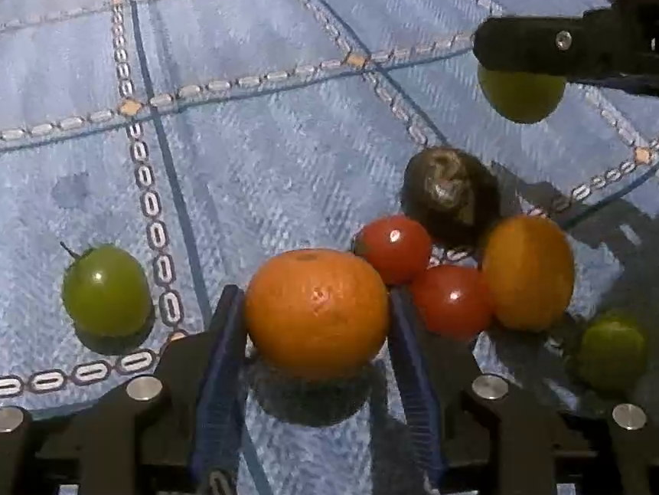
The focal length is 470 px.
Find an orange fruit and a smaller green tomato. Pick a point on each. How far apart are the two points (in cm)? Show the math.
Orange fruit: at (316, 307), depth: about 10.8 cm
Smaller green tomato: at (520, 96), depth: about 15.3 cm
Offset in the image plane: about 9.4 cm
Depth offset = 15.3 - 10.8 = 4.5 cm
Total distance = sqrt(offset in the image plane^2 + depth offset^2) = sqrt(9.4^2 + 4.5^2) = 10.4 cm
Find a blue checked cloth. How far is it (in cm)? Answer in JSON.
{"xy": [213, 103], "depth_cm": 22.9}
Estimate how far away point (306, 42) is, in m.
0.27
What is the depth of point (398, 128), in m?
0.23
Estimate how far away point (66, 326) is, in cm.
14.2
